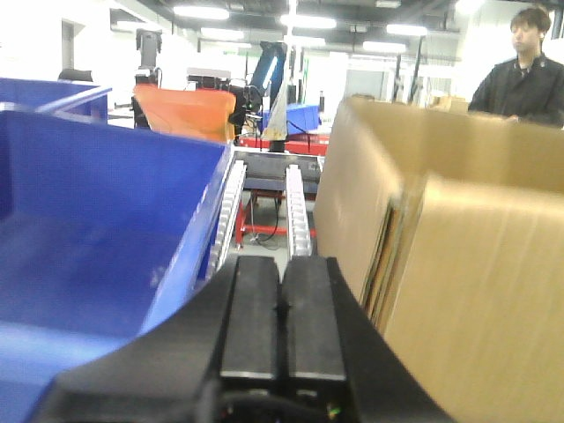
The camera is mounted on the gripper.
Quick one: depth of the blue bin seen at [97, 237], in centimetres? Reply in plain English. Depth: 64.1 cm.
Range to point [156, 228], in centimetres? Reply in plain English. Maybe 67.4 cm.
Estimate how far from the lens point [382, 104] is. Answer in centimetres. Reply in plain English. Close to 53.5 cm.
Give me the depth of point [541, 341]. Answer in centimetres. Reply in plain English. Somewhere near 26.1 cm.
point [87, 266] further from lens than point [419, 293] Yes.
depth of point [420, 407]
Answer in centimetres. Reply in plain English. Roughly 6.3 cm.
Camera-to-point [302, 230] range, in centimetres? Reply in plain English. It's 68.4 cm away.
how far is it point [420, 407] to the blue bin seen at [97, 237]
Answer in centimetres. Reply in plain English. Roughly 64.2 cm.
